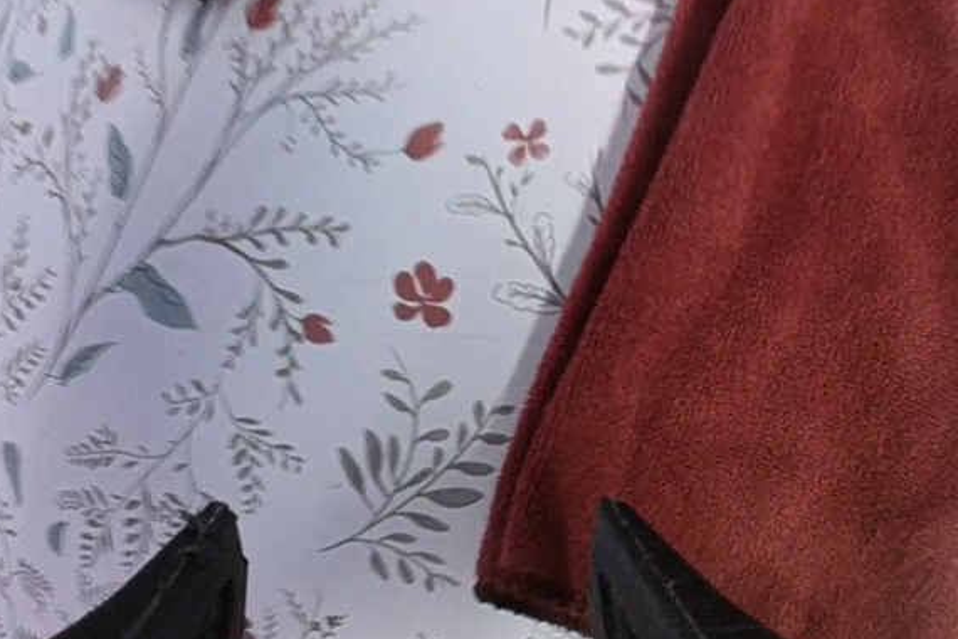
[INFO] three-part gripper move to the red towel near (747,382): Right by 6.7 cm; up by 1.8 cm; forward by 1.7 cm
